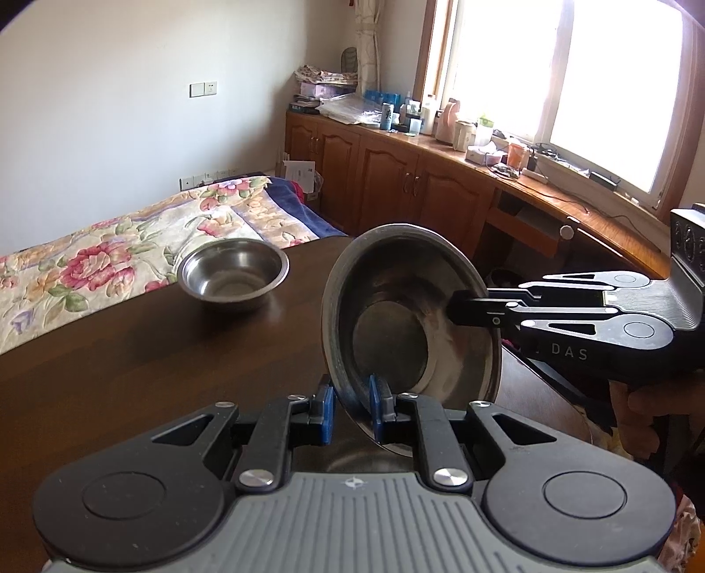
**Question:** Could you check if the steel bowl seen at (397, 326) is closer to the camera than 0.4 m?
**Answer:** Yes

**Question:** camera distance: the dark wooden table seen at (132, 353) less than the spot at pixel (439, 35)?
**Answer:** Yes

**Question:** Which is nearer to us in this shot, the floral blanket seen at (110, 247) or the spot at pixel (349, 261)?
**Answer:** spot at pixel (349, 261)

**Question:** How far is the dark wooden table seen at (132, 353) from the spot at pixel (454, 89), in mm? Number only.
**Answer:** 1926

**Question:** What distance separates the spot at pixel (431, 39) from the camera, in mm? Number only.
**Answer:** 1318

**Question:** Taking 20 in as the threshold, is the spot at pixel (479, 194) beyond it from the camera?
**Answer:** Yes

